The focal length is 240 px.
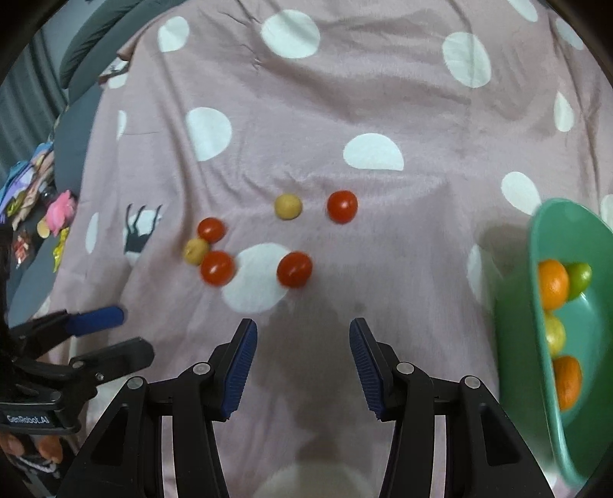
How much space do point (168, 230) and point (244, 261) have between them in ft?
0.295

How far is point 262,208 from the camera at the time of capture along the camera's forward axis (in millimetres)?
244

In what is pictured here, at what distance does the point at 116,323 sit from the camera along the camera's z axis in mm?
148

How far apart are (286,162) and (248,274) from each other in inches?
4.70

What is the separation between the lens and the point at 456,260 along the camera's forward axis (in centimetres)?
13.9

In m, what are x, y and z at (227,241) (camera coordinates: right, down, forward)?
(-0.080, -0.022, 0.232)

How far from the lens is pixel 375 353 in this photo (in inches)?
3.40

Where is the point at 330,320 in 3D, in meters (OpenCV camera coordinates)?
(0.018, 0.041, 0.163)

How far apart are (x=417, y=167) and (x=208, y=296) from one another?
0.252 metres

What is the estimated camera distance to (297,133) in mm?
234

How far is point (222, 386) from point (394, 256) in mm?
151

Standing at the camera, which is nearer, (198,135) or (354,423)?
(354,423)

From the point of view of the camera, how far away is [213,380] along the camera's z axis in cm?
7.2

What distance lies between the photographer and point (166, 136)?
22.7 centimetres

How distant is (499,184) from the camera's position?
207mm

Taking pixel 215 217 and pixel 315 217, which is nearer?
pixel 315 217

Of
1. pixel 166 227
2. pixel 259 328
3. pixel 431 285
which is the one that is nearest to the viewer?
pixel 431 285

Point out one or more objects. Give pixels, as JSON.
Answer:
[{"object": "green bowl", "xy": [552, 238]}]
